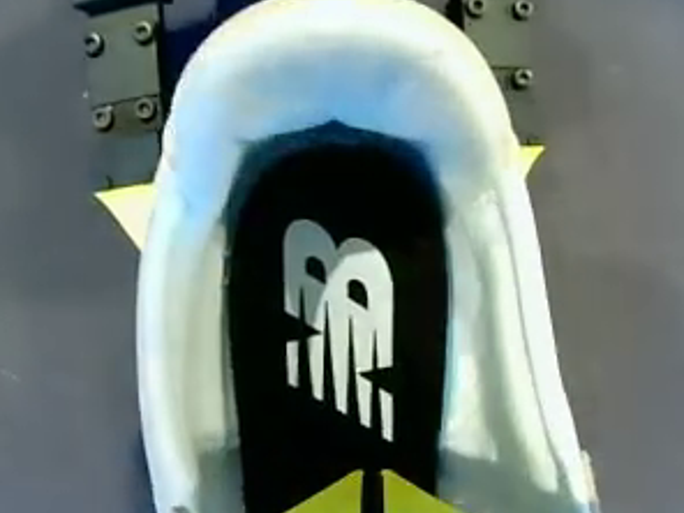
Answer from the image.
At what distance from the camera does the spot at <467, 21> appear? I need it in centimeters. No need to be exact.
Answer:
I'd estimate 11 centimeters.
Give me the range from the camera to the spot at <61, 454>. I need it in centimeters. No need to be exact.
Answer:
Roughly 16 centimeters from the viewpoint.
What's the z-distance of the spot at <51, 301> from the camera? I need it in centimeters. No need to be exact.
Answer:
About 17 centimeters.
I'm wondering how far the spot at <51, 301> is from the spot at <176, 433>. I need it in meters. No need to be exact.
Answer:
0.11 meters or so.
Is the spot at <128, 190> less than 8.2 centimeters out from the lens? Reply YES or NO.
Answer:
NO
